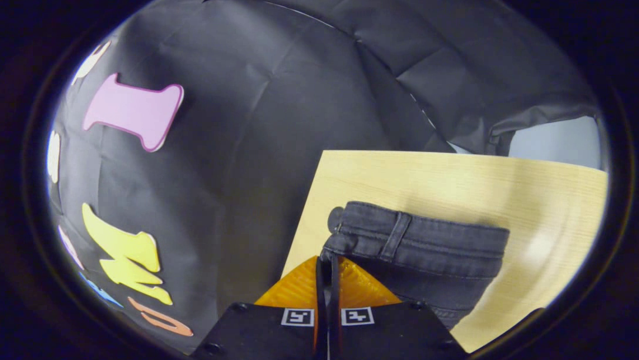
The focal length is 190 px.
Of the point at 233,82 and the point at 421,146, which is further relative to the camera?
the point at 421,146

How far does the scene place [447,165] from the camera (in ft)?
0.61

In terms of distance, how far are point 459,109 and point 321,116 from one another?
611 mm

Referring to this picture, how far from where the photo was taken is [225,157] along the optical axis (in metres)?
0.37

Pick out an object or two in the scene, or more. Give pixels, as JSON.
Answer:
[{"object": "waist", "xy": [418, 242]}]

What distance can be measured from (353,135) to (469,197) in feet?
1.29

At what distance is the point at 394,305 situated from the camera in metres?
0.06

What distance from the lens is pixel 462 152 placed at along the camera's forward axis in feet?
2.42

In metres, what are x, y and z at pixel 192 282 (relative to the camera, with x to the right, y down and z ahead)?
(-0.337, 0.305, 0.337)

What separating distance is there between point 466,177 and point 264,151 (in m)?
0.39

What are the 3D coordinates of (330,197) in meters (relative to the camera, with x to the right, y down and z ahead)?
(0.024, 0.041, 0.389)

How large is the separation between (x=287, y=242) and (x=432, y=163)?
0.42 m

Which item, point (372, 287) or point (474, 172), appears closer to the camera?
point (372, 287)

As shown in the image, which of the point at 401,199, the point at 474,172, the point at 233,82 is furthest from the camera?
the point at 233,82

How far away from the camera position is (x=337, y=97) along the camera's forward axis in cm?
46.2

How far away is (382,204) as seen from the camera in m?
0.26

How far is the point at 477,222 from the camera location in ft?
0.45

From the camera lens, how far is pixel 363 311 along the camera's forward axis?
6.1cm
